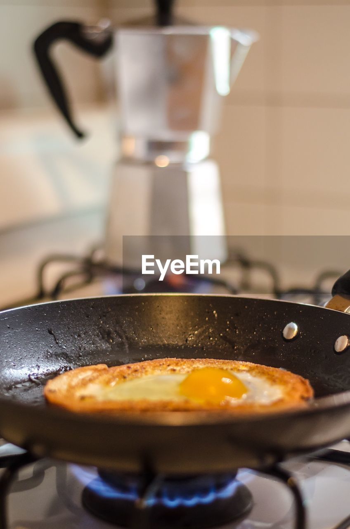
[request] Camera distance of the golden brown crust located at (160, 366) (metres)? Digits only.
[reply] 0.448
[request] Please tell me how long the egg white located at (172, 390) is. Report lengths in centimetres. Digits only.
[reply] 8.7
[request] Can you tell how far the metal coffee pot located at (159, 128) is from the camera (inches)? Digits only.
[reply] 26.5
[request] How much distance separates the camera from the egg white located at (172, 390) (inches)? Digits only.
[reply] 16.4
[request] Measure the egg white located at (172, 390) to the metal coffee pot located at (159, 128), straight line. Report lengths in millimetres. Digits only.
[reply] 294
